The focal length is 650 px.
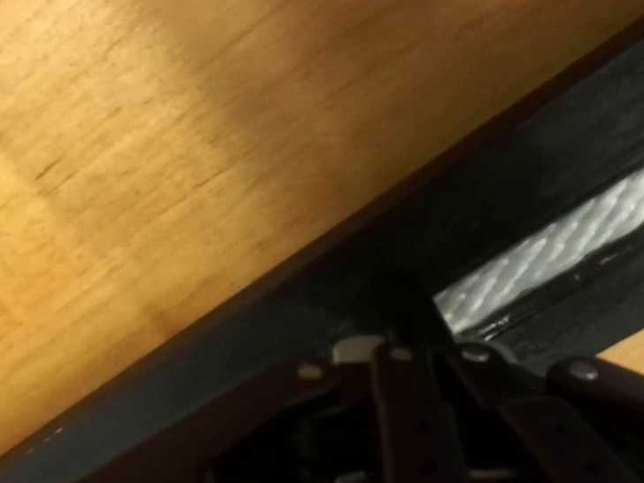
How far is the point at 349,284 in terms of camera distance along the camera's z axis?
169mm

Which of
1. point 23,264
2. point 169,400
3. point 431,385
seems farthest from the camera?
point 23,264

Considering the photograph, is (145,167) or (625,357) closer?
(145,167)

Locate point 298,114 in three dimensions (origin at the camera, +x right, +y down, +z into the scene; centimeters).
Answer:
(-0.8, -4.0, 20.9)

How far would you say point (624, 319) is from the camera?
0.17 metres

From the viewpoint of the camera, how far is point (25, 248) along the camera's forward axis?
0.22m

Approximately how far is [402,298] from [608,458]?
74 millimetres

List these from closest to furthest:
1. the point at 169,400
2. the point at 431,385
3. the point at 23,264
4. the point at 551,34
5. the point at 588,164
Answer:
1. the point at 431,385
2. the point at 588,164
3. the point at 169,400
4. the point at 551,34
5. the point at 23,264

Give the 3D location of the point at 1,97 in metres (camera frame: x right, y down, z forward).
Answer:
(-0.103, -0.046, 0.205)

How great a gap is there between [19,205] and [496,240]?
0.16 m

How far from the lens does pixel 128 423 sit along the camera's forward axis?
18.4cm

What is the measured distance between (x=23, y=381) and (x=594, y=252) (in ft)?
0.68

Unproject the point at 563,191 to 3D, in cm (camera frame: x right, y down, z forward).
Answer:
(5.8, -1.2, 16.1)

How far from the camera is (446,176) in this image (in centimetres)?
16.0

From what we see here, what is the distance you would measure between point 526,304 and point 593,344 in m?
0.02

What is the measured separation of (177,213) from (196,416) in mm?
125

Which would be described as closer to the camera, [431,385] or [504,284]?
[431,385]

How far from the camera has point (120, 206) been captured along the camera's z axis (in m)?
0.22

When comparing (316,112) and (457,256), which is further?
(316,112)

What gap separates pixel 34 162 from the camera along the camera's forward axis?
0.21 m

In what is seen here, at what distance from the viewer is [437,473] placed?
87 millimetres

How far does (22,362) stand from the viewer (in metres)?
0.24

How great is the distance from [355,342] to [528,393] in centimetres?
5.7
